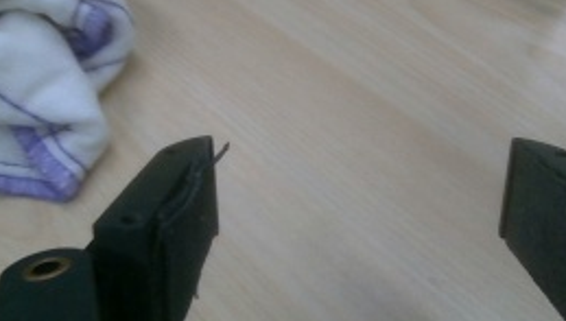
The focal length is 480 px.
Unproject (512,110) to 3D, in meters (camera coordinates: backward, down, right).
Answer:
(-0.180, -0.020, 0.091)

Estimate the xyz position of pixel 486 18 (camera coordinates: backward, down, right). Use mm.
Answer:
(-208, -65, 93)

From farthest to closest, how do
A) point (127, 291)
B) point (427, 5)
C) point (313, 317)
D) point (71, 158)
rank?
point (427, 5) → point (71, 158) → point (313, 317) → point (127, 291)

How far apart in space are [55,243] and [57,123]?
42 mm

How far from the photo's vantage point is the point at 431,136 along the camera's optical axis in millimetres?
177

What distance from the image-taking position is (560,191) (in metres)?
0.079

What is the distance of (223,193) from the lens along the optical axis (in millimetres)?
173

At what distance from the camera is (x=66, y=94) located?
17.2cm

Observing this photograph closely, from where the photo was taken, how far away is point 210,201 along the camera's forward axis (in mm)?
95

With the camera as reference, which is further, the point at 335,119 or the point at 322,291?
the point at 335,119

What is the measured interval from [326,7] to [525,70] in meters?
0.093

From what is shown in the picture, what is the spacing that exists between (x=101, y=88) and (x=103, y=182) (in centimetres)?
4.3

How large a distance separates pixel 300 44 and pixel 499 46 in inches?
3.43

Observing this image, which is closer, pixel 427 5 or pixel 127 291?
pixel 127 291

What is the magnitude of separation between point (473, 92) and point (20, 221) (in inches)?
6.92

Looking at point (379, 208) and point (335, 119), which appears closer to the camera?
point (379, 208)

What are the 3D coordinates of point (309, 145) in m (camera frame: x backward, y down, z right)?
(-0.180, -0.006, 0.010)

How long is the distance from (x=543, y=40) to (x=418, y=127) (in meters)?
0.076

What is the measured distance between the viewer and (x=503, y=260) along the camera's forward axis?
0.491 ft

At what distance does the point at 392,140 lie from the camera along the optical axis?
178mm

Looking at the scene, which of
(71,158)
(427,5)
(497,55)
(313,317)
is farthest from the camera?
(427,5)

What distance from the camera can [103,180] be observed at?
0.180 m

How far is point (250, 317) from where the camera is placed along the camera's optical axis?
14.8 cm
